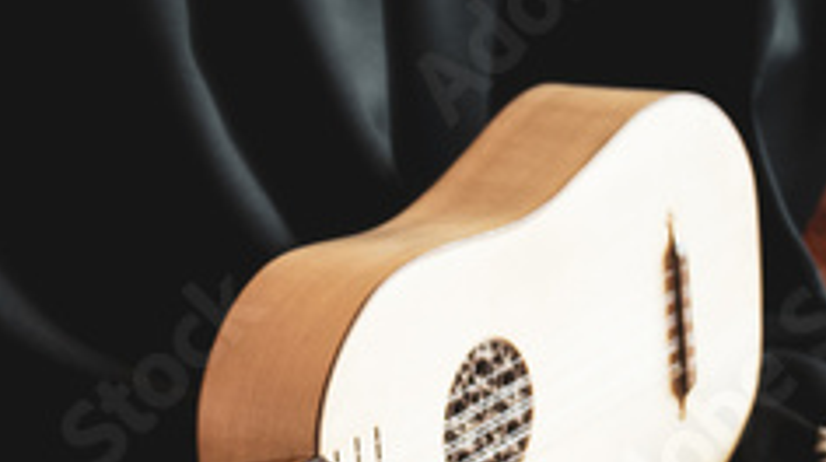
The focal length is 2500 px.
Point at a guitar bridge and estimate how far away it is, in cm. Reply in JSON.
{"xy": [677, 320], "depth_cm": 119.9}
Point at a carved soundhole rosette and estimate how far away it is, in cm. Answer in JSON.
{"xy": [488, 421], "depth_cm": 112.2}
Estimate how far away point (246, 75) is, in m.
1.25
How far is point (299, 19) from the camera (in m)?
1.22
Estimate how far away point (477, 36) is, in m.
1.33
